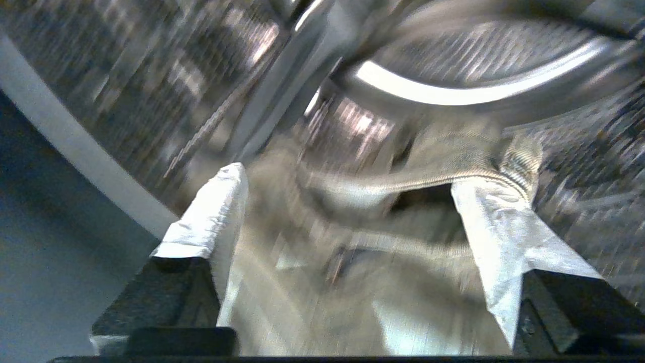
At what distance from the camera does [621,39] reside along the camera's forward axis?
0.418 metres

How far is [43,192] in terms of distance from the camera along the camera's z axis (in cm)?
15.8

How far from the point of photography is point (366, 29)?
20.18 inches

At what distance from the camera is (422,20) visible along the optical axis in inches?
19.37

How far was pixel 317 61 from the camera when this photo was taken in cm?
48.9

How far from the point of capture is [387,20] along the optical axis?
50.2cm

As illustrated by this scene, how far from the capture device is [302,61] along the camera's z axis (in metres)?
0.472

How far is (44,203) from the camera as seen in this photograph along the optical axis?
158 millimetres
